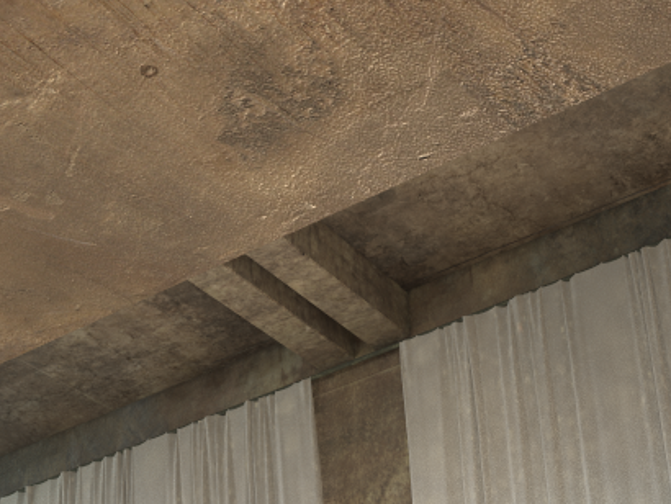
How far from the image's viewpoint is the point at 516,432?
1318cm

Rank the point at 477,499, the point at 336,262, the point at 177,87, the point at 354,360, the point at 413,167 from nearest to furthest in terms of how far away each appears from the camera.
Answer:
the point at 177,87
the point at 413,167
the point at 477,499
the point at 336,262
the point at 354,360

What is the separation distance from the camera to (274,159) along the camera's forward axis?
4.22 meters

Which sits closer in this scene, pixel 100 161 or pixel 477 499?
pixel 100 161

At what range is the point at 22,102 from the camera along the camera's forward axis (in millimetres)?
3980

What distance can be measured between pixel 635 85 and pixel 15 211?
9.01 meters

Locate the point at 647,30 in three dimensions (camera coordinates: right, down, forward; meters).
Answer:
(0.81, -0.56, 3.87)

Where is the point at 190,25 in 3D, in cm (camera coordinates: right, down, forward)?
(-36, -55, 378)

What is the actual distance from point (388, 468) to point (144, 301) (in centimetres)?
305

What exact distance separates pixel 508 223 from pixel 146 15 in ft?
34.7

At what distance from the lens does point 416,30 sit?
383cm

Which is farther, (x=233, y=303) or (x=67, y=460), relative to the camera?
(x=67, y=460)

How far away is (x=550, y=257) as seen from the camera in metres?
14.1

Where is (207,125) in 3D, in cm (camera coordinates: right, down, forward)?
(-35, -33, 409)

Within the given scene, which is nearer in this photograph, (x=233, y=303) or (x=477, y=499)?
(x=477, y=499)

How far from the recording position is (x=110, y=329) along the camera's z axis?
15314 mm

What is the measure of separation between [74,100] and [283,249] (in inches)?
368

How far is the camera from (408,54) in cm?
390

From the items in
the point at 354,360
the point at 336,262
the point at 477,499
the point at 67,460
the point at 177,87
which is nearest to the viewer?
the point at 177,87

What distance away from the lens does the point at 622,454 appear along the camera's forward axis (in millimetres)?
12472

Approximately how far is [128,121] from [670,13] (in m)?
1.46

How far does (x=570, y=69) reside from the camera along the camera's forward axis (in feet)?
13.1

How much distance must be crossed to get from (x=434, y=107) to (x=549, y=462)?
9.19 metres
